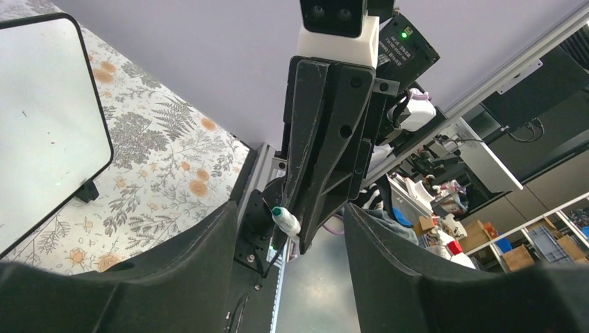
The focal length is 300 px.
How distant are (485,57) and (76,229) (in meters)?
0.857

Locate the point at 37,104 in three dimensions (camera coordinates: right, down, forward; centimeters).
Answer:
(-28.3, -7.2, 32.4)

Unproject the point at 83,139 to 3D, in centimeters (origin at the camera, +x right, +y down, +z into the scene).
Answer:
(-28.5, -4.0, 39.6)

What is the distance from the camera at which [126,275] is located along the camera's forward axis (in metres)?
0.059

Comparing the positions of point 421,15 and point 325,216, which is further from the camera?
point 421,15

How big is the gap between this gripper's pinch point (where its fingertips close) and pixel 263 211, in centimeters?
43.9

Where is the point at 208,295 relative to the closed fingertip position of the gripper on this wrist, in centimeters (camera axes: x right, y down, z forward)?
(-2.6, 2.1, -5.5)

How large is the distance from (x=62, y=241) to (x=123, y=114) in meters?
0.285

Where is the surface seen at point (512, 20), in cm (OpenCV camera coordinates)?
(46.9, -32.3, 63.7)

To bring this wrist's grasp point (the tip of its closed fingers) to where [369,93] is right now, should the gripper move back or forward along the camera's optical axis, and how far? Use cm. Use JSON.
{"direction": "forward", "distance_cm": 4.2}

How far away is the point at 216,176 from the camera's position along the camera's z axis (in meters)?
0.648

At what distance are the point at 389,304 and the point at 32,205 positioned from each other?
0.415 metres

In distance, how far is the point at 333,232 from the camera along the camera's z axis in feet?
2.677

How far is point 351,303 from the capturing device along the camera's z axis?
26.70 inches

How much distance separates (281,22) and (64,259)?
24.23 inches

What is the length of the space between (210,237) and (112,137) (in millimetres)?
529

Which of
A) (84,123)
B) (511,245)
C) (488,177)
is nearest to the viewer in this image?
(84,123)

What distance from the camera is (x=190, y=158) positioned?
630 millimetres

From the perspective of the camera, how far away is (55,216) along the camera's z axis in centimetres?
38.8

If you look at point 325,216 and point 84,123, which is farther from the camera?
point 84,123

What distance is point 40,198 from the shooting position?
344 mm

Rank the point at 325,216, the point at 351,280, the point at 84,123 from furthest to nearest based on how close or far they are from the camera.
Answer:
the point at 351,280, the point at 84,123, the point at 325,216

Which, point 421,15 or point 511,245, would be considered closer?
point 421,15

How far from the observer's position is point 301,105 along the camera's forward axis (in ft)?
0.658

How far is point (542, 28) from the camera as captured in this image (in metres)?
0.641

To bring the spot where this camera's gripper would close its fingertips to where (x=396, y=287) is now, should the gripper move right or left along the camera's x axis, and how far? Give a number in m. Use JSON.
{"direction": "right", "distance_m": 0.026}

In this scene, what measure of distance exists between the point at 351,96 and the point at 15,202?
36.7cm
